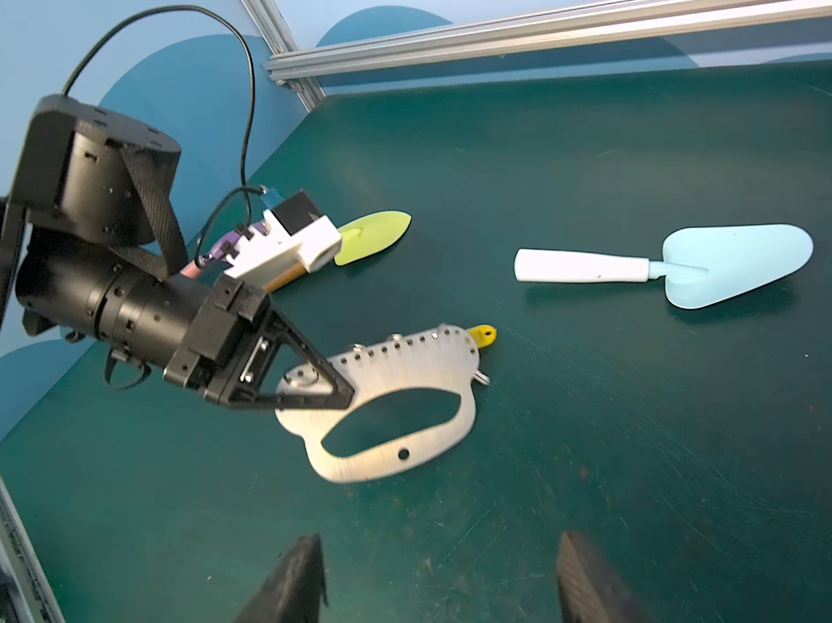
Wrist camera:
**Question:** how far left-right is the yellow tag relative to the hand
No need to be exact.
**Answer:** 5 cm right

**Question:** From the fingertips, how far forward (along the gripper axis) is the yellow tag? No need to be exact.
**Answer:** 26 cm

